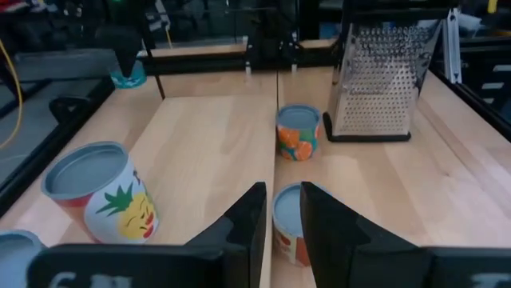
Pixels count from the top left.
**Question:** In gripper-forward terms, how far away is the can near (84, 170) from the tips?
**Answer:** 102 millimetres

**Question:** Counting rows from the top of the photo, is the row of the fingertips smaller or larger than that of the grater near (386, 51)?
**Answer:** Larger

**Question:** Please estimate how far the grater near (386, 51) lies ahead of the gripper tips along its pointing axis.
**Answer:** 252 millimetres

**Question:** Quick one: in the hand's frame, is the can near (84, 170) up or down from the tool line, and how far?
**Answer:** Down: 38 millimetres

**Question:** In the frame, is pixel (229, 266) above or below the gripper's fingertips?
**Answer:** Below

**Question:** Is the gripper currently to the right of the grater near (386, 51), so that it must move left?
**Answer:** No

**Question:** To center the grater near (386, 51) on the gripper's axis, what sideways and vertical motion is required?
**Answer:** Right: 151 millimetres / up: 58 millimetres

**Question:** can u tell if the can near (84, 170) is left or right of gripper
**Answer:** Left

